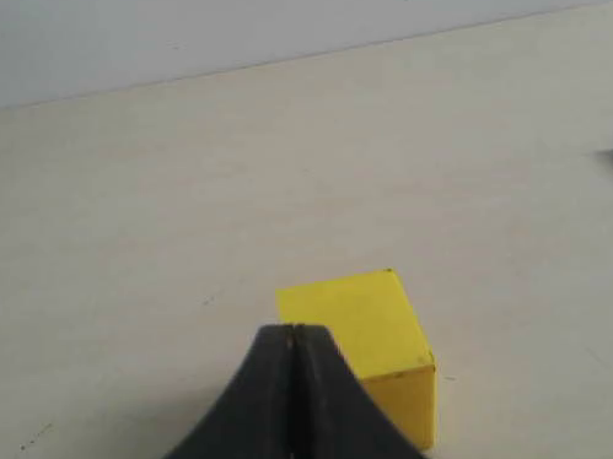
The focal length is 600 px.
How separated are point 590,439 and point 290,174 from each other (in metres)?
0.280

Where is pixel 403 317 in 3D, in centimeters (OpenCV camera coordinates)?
(4.2, 3.8, 26.6)

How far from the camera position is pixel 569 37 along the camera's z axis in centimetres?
62.1

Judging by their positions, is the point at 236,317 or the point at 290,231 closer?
the point at 236,317

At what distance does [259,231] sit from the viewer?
1.400 ft

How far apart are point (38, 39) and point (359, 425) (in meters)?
0.620

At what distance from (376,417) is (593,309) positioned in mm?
295

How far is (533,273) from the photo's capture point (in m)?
0.366

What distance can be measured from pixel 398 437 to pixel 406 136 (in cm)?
44.4

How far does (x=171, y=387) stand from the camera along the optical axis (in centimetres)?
32.8

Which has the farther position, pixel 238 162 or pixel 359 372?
pixel 238 162

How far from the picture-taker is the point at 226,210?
0.451m

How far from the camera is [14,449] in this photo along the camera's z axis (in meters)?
0.309

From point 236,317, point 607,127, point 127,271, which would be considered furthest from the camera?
point 607,127

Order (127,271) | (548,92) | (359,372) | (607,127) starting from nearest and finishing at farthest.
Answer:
1. (359,372)
2. (127,271)
3. (607,127)
4. (548,92)

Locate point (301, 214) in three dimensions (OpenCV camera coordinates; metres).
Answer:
(-0.004, -0.011, 0.437)

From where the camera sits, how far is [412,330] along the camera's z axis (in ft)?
0.853

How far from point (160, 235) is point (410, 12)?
0.380 meters

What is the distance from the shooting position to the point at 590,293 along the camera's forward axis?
349 mm

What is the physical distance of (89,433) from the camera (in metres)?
0.311

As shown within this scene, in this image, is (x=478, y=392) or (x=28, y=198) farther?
(x=28, y=198)

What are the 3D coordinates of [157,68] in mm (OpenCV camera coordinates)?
(-158, -171, 634)

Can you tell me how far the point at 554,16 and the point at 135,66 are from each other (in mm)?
457
